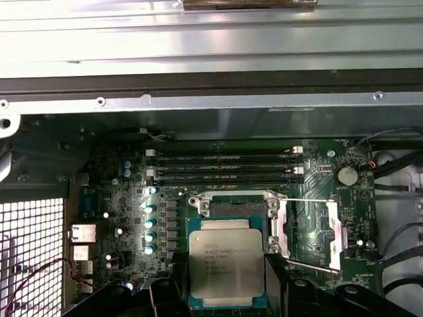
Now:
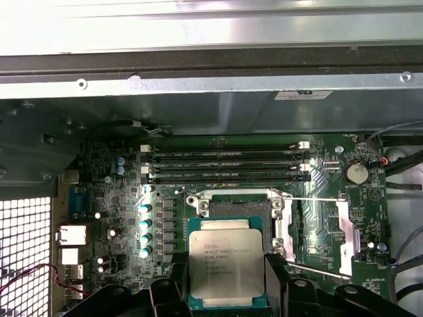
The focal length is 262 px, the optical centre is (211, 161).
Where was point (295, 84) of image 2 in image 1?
[283, 102]
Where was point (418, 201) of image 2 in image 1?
[404, 202]
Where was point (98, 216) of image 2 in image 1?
[106, 216]
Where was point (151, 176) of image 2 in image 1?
[155, 179]
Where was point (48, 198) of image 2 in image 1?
[61, 199]
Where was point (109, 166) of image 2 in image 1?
[116, 169]
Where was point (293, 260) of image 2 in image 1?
[287, 257]
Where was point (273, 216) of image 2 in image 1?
[269, 215]
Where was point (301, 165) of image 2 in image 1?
[295, 168]
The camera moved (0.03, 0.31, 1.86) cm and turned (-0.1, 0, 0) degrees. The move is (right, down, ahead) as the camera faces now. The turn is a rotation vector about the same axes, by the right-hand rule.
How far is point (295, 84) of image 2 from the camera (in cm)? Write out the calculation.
In image 1: (283, 102)
Lens distortion: small
With the camera's turn undone = (283, 102) rotated by (0.1, 0, 0) degrees = (283, 102)
Shift in y = 102 - 84 = 18 px
Pixels from centre = 102 - 161 = -59 px
Depth = (focal length * move down - pixels from centre * move ahead) / shift = (262 * 0.31 - (-59) * 1.86) / 18 = (81.22 - (-109.74)) / 18 = 190.96 / 18 = 10.6 cm
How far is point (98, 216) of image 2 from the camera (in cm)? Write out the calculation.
In image 1: (106, 216)
Lens distortion: small
With the camera's turn undone = (106, 216) rotated by (0.1, 0, 0) degrees = (106, 216)
Shift in x = 106 - 98 = 8 px, too small to triangulate
Depth by eye: about 24.4 cm
